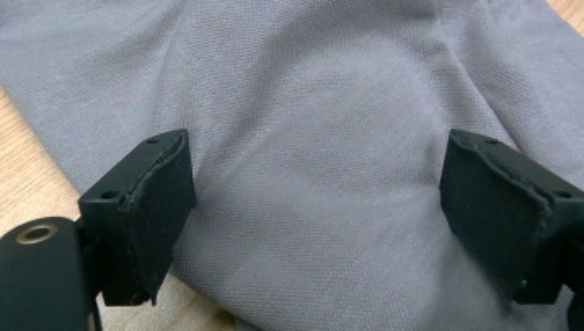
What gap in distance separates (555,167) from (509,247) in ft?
0.149

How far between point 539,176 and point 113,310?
0.107 m

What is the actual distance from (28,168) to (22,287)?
74 mm

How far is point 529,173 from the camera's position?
73mm

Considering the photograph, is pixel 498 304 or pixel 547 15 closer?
pixel 498 304

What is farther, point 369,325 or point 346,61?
point 346,61

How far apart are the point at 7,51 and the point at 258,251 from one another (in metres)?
0.109

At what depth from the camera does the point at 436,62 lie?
11.9cm

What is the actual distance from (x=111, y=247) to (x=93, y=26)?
0.093 metres

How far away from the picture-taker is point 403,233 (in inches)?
3.65

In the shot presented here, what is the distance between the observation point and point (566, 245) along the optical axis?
0.217 feet

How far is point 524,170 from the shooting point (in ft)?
0.245

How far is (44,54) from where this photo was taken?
116mm

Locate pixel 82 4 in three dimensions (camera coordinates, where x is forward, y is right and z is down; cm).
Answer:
(12.9, -7.7, -6.0)

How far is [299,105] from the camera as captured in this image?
0.107m

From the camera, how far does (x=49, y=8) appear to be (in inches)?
5.03

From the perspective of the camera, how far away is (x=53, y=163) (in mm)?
108

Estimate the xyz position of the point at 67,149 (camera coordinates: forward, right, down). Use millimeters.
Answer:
(103, -65, -5)

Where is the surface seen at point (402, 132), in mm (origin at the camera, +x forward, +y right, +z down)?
(104, 32, -10)

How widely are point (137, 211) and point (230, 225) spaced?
0.095ft

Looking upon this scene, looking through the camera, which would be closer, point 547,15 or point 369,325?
point 369,325
